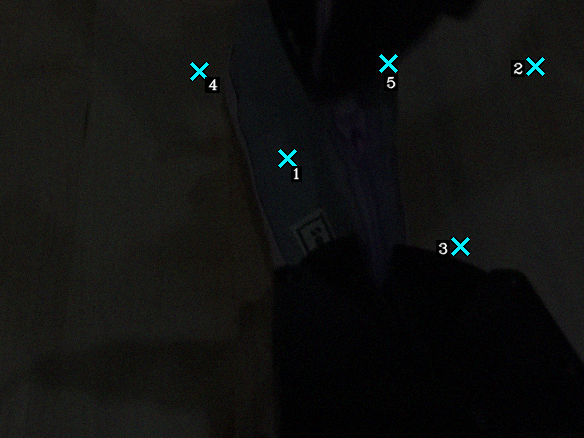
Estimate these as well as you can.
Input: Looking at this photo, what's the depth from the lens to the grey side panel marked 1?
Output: approximately 21.8 centimetres
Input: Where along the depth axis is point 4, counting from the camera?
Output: approximately 30.6 centimetres
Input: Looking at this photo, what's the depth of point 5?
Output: approximately 16.0 centimetres
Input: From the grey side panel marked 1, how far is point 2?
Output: approximately 25.1 centimetres
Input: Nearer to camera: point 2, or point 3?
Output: point 3
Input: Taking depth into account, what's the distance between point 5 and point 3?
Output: approximately 16.5 centimetres
